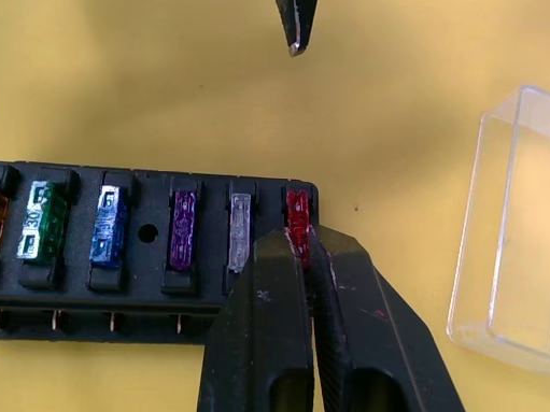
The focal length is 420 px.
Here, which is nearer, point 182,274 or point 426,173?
point 182,274

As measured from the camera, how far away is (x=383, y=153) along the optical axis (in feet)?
0.514

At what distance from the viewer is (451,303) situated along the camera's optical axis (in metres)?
0.141

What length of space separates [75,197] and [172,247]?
0.029 metres

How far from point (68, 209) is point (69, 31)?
80 mm

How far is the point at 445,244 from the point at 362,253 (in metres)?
0.079

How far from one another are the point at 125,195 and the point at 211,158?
0.042 metres

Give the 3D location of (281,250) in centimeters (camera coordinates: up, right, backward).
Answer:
(-0.9, 0.1, -8.5)

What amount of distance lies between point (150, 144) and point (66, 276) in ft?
0.181

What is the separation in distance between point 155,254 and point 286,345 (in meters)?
0.057

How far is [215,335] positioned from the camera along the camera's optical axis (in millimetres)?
65

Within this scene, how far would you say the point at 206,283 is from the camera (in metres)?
0.108

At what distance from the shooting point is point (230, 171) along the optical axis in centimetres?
14.3

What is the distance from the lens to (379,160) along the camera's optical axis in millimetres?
156

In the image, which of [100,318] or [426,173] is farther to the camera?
[426,173]

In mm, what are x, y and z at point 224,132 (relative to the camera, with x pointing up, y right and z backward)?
(26, -18, -148)

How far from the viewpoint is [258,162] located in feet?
0.479

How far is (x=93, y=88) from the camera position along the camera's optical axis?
145 mm

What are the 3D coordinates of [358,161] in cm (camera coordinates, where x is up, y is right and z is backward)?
(1.6, 3.0, -15.4)

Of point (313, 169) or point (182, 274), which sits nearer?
point (182, 274)

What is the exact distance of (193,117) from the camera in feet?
0.485
